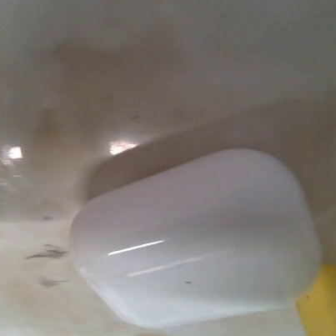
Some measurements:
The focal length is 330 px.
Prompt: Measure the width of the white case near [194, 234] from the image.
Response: It's about 6.1 centimeters across.

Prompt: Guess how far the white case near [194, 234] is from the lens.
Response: It's roughly 7.8 centimeters from the lens.

